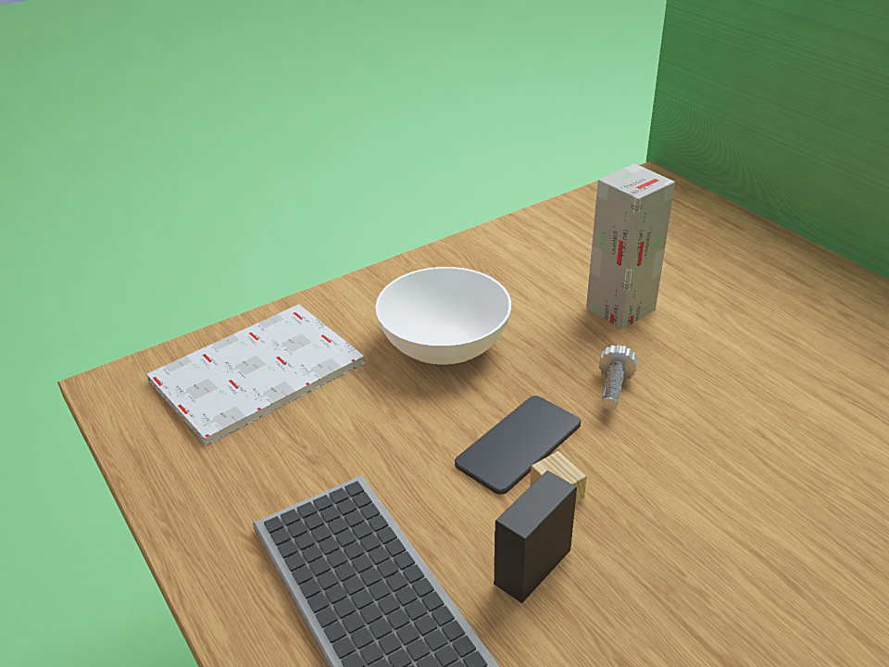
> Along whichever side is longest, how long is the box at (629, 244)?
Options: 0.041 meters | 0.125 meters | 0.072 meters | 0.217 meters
0.217 meters
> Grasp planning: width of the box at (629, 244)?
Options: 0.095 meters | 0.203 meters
0.095 meters
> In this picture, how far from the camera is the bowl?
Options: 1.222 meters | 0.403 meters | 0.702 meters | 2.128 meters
1.222 meters
